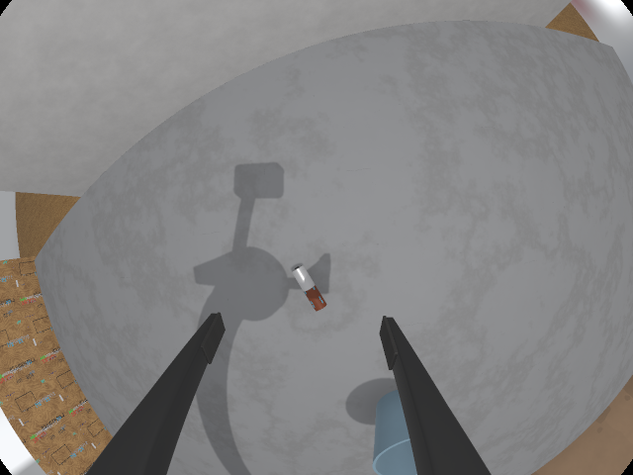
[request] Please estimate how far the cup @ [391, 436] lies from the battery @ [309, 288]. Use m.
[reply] 0.182 m
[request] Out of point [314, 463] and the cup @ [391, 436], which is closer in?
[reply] the cup @ [391, 436]
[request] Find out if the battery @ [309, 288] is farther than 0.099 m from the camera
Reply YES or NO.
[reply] YES
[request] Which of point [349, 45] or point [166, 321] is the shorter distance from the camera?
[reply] point [349, 45]
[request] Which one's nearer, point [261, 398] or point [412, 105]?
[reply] point [412, 105]
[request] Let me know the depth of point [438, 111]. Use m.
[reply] 0.234 m
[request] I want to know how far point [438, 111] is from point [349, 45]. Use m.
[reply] 0.142 m
